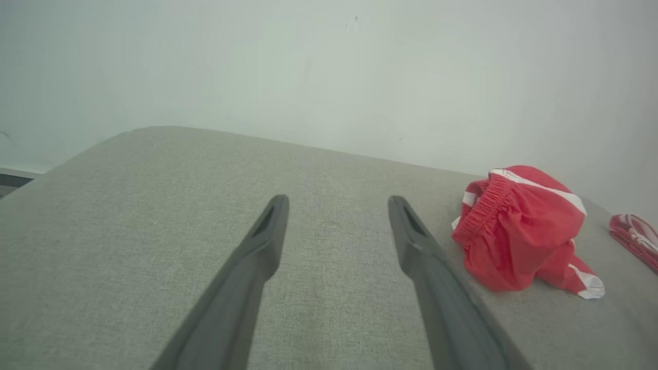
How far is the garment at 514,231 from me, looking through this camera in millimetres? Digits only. 212
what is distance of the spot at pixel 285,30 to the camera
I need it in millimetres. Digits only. 535
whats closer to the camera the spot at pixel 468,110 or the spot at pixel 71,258 spot at pixel 71,258
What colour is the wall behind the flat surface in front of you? The wall is a pale white with a slight greenish tint.
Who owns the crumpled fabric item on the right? I can't tell who owns it from this photo.
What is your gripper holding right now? My gripper isn't holding anything; its fingers are open and empty.
